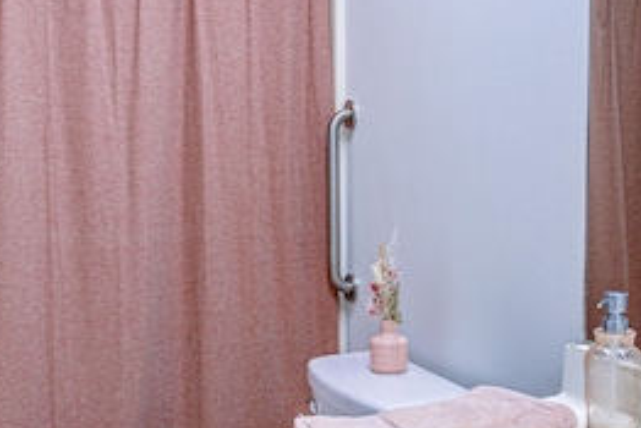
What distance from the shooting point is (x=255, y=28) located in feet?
6.69

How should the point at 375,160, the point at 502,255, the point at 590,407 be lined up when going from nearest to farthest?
the point at 590,407 < the point at 502,255 < the point at 375,160

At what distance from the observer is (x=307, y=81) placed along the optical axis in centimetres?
210

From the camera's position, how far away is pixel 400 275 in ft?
5.87

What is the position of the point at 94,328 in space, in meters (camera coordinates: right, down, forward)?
(-0.55, 0.28, 1.94)

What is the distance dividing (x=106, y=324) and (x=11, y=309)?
215 millimetres

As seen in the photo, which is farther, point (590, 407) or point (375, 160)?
point (375, 160)

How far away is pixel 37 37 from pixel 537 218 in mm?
1252

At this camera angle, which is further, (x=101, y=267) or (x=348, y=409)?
(x=101, y=267)

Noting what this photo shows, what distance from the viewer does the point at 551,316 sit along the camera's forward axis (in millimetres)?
1330

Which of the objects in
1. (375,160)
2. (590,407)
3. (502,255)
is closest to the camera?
(590,407)

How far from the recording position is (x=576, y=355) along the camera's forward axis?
4.07 ft

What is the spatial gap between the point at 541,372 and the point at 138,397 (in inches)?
42.0

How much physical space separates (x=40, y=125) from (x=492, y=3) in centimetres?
111

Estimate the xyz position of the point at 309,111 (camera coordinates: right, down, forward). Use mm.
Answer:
(-23, -275, 2099)

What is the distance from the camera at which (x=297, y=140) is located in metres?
2.08

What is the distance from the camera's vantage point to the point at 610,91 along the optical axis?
125 centimetres

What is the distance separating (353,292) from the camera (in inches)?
81.9

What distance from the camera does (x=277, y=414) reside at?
2.07 metres

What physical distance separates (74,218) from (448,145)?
37.4 inches

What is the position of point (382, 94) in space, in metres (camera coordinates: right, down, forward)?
(0.16, -0.29, 1.87)

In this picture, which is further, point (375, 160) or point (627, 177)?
point (375, 160)

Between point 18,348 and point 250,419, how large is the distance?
0.59m
